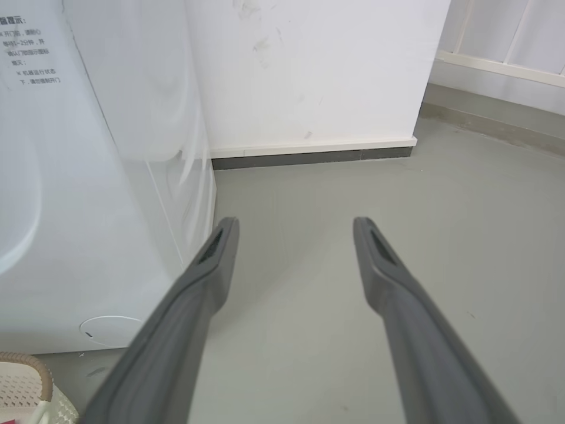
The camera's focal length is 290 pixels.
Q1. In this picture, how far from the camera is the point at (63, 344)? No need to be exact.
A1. 48 centimeters

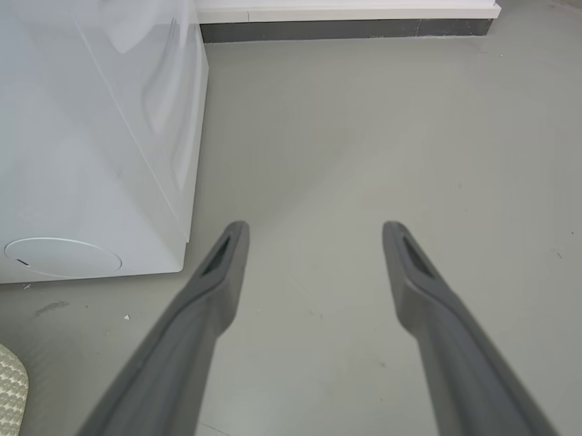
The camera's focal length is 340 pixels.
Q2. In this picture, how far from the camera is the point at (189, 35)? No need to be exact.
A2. 58 centimeters

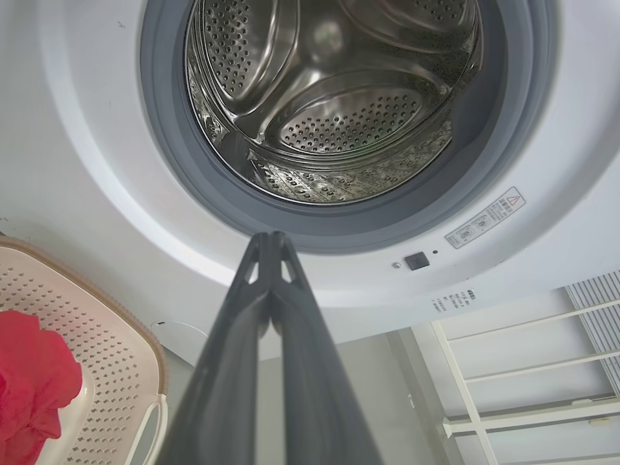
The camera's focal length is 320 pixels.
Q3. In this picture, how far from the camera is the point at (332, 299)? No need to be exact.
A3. 43 centimeters

